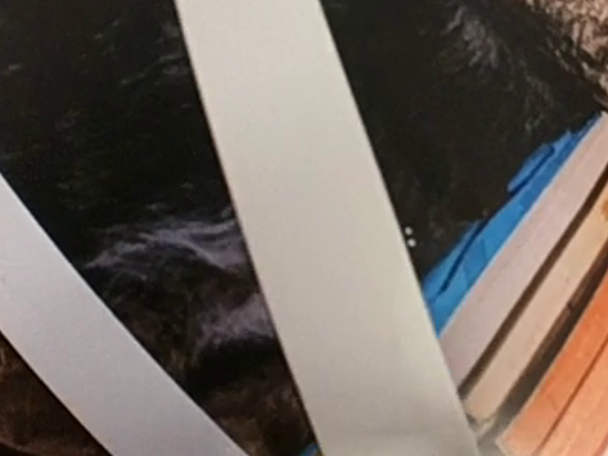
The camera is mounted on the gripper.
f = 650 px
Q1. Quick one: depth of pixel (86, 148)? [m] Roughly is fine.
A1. Approximately 0.11 m.

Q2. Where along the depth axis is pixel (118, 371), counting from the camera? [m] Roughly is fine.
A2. Roughly 0.10 m.

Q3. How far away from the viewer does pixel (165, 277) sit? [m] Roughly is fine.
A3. About 0.11 m from the camera.

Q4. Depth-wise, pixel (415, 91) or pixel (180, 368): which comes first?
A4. It's pixel (180, 368).

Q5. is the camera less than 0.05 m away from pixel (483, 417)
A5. no

